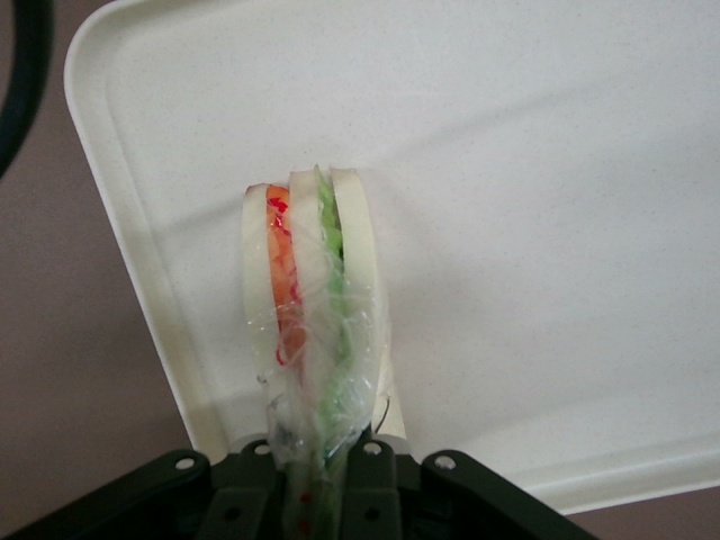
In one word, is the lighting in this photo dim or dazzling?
Dim
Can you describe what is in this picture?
A black gripper is at a sandwich in clear plastic wrap, over a pale tray on a brownish surface.
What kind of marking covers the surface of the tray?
Tiny faint specks
How far away does the wrapped sandwich seen at (309, 304) sit from the point where this was shot? Roughly is fine.
14cm
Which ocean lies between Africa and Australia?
The Indian Ocean
